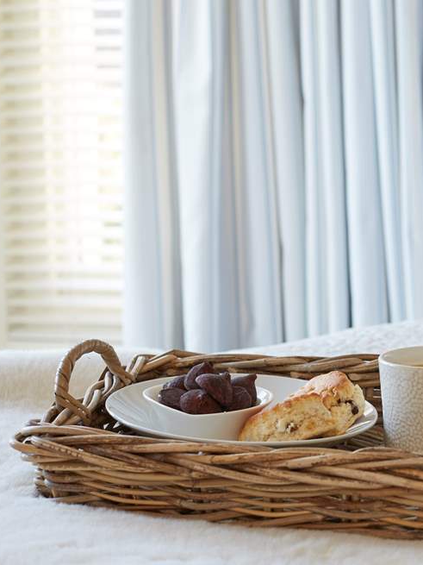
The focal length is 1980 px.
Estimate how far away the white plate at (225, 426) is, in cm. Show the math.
Edge pixels: (107, 398), (378, 419)
True span ≈ 21.7 cm
Apparent span = sqrt((378 - 107)^2 + (419 - 398)^2) = 272 px
Depth = focal length * true span / apparent span = 1980 * 21.7 / 272 = 158.0 cm
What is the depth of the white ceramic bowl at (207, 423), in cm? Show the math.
Edge pixels: (141, 392), (271, 402)
True span ≈ 10.2 cm
Apparent span = sqrt((271 - 141)^2 + (402 - 392)^2) = 130 px
Depth = focal length * true span / apparent span = 1980 * 10.2 / 130 = 155.4 cm
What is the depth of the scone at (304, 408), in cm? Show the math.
Edge pixels: (240, 440), (345, 374)
True span ≈ 9.6 cm
Apparent span = sqrt((345 - 240)^2 + (440 - 374)^2) = 124 px
Depth = focal length * true span / apparent span = 1980 * 9.6 / 124 = 153.3 cm
